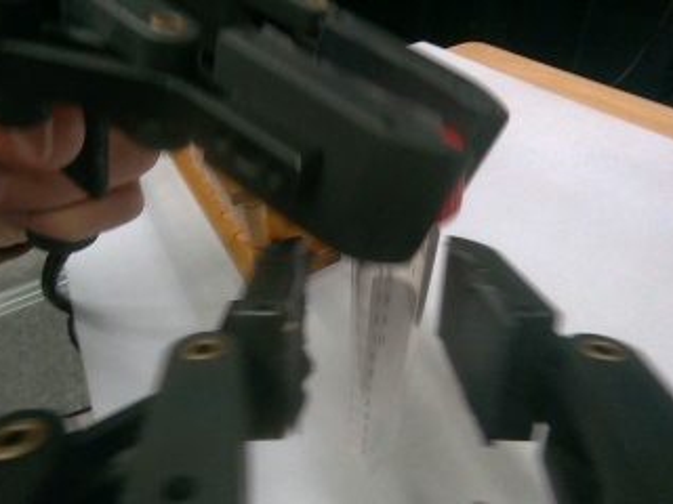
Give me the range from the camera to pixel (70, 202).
12.8 cm
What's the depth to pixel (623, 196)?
35.4 cm
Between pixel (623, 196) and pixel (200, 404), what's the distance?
37.8 cm
